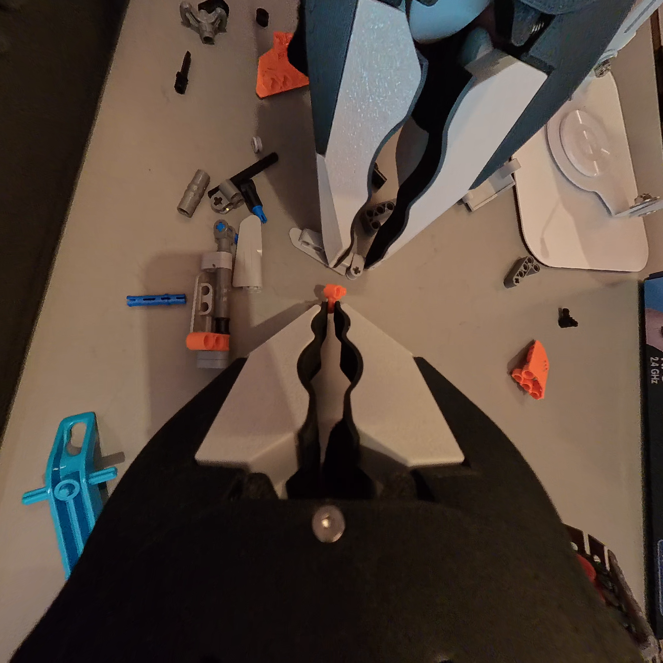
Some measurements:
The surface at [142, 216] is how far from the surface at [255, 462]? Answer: approx 13.7 centimetres
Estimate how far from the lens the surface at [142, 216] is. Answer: I'd estimate 13.7 centimetres.
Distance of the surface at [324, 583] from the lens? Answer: Maybe 4.3 centimetres.
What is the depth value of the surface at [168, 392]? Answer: It's 13.1 centimetres away.
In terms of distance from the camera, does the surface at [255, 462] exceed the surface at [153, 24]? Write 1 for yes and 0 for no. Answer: 0
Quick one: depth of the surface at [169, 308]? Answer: Looks like 13.6 centimetres.
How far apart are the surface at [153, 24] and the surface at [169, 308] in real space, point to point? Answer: They're about 15.5 centimetres apart.
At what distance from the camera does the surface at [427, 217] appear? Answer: It's 13.0 centimetres away.
